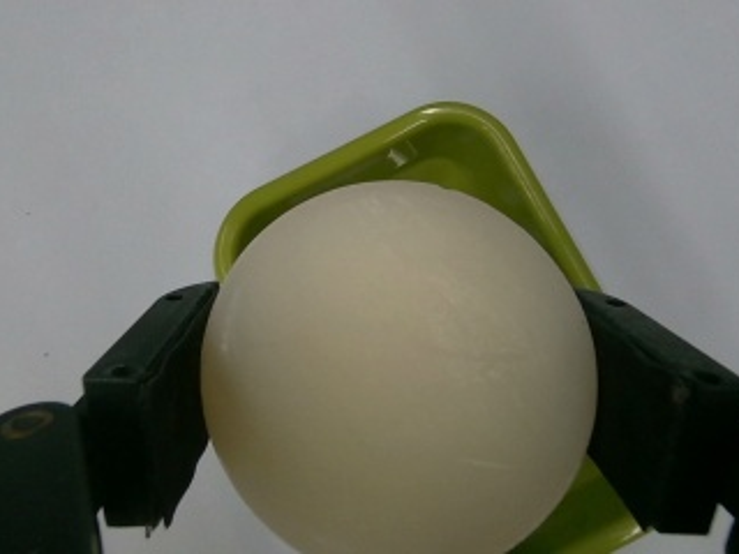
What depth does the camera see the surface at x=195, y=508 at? About 0.16 m
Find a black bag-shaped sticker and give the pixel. No black bag-shaped sticker in this image
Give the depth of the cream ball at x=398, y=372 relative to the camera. About 0.07 m
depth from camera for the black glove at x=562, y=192 No black glove in this image
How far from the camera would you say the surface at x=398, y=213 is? About 0.08 m
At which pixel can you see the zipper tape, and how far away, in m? Not in view
